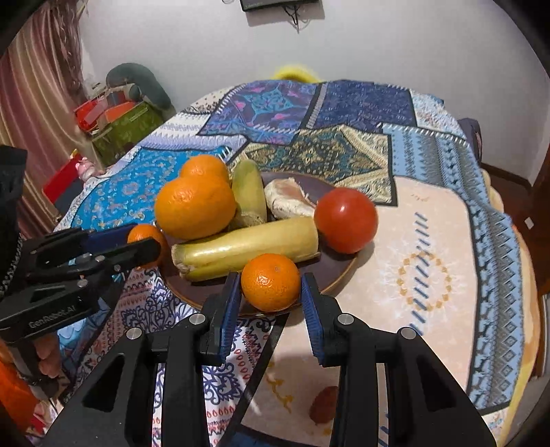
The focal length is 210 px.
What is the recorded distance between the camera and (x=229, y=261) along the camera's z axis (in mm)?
145

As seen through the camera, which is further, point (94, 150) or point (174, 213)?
point (94, 150)

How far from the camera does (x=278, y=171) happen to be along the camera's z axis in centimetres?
25.9

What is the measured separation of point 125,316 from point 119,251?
0.102m

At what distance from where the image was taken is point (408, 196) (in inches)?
7.51

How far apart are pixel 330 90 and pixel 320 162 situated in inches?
10.42

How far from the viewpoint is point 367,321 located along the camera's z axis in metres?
0.131

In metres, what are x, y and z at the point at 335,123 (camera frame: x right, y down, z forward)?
(0.115, -0.182, 0.324)

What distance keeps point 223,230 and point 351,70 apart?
3.901 ft

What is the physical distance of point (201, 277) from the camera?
0.482ft

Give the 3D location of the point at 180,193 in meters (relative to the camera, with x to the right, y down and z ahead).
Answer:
(-0.061, -0.024, 0.138)

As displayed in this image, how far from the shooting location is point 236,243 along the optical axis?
0.149m

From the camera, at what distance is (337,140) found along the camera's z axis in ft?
0.972

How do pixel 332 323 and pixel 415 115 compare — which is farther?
pixel 415 115

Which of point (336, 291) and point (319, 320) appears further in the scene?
point (336, 291)

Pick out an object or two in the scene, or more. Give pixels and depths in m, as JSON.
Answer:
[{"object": "round dark brown plate", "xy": [344, 272], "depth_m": 0.138}, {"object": "glossy red tomato", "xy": [345, 220], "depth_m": 0.134}]

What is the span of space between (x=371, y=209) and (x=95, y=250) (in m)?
0.216

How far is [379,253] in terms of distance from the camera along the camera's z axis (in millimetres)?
162
